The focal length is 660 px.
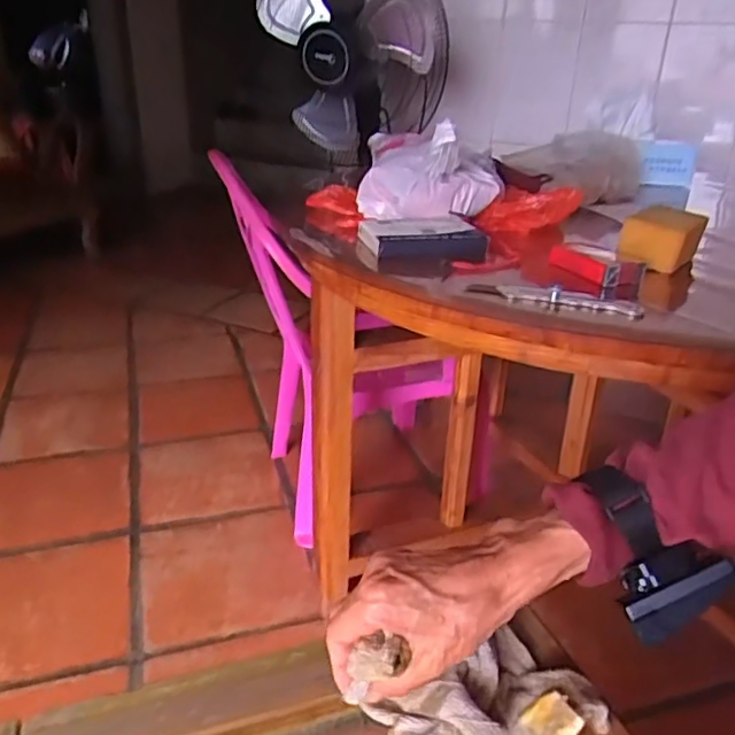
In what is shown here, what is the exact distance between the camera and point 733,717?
945mm

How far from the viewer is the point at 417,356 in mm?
916

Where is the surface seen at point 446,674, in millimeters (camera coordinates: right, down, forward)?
(48, 186, 402)

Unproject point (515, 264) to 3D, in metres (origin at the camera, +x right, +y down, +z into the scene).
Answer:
(0.167, -0.116, 0.748)

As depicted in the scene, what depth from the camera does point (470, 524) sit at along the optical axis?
3.739ft

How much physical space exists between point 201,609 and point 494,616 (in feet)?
2.668

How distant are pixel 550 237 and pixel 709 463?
1.827ft

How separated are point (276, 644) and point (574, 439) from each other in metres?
0.620

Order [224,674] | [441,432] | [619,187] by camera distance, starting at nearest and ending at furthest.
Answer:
[224,674] < [619,187] < [441,432]

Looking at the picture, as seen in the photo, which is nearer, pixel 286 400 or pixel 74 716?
pixel 74 716

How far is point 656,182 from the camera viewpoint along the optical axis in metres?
1.222

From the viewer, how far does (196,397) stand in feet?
5.804

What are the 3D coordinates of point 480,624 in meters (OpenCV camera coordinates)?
(0.067, 0.151, 0.391)

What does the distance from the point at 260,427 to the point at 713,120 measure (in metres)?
1.981

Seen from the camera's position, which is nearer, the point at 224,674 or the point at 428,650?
the point at 428,650

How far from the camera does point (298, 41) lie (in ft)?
5.029

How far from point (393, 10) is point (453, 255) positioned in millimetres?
904

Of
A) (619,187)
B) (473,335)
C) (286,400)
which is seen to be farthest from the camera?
(286,400)

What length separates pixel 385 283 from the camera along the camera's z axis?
66.1cm

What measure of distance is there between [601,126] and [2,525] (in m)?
1.320

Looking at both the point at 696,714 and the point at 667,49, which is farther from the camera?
the point at 667,49

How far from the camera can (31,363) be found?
189.4 cm

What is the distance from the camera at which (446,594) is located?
1.285 ft
